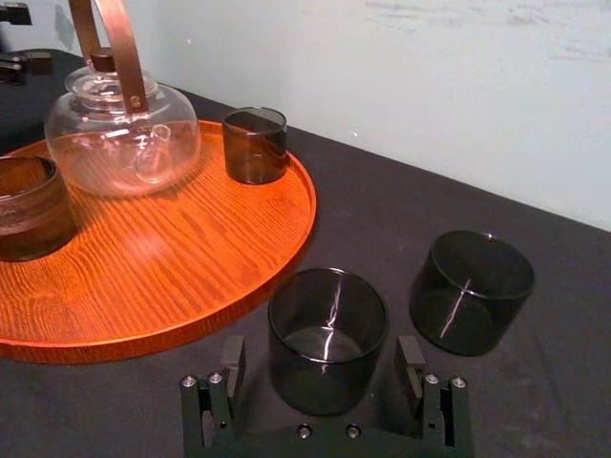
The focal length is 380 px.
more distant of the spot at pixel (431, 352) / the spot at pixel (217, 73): the spot at pixel (217, 73)
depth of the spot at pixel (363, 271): 309mm
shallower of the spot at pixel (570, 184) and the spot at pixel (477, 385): the spot at pixel (477, 385)
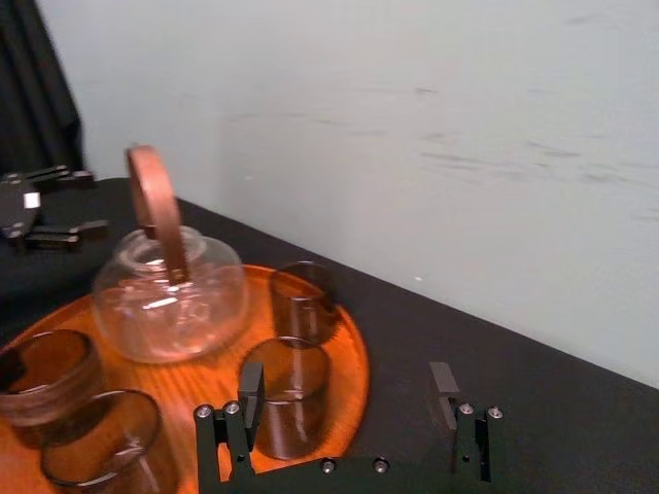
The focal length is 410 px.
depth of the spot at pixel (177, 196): 763mm
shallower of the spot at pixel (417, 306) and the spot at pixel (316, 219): the spot at pixel (417, 306)
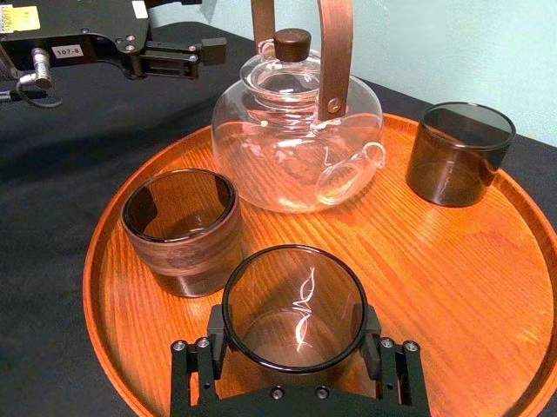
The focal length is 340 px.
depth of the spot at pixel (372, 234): 258mm
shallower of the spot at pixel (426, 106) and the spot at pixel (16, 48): the spot at pixel (16, 48)
